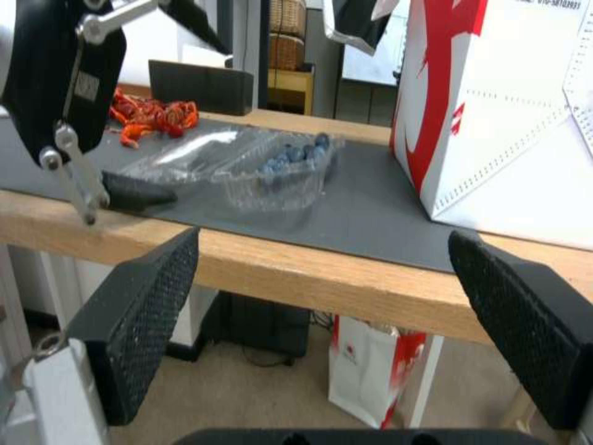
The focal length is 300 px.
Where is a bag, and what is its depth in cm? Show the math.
Position in the image: (371, 360)
Opposite edges: (329, 365), (405, 381)
Apparent size = √((405 − 329)² + (381 − 365)²) = 78 px
Real size ≈ 24.9 cm
Depth = focal length × real size ÷ apparent size = 300 × 24.9 ÷ 78 = 95.8 cm
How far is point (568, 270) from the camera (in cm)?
25.8
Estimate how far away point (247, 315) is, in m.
1.272
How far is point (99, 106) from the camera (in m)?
0.186
